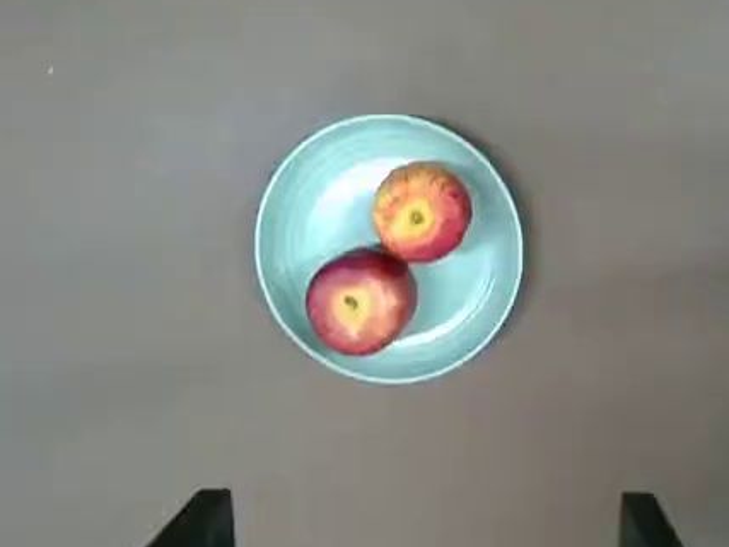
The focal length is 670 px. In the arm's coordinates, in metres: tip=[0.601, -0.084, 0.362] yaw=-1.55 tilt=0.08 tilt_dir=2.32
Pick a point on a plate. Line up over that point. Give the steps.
Plate: pixel (473, 296)
Where the gripper would land: (489, 272)
Error right in the picture ≈ -0.011 m
Error up in the picture ≈ -0.019 m
Picture right, in the arm's axes = (cos(yaw), sin(yaw)) = (cos(-1.55), sin(-1.55)) = (0.021, -1.000)
Picture up, in the arm's axes = (-sin(yaw), cos(yaw)) = (1.000, 0.021)
Move = error right × picture right + error up × picture up = -0.011 × (0.021, -1.000) + (-0.019) × (1.000, 0.021) = (-0.019, 0.011) m
Goal = tip + move = (0.601, -0.084) + (-0.019, 0.011) = (0.582, -0.073) m
Distance to move = √((-0.019)² + 0.011²) = 0.022 m
Lined up before moving (within 0.02 m)? 0.022 ≥ 0.02, so no
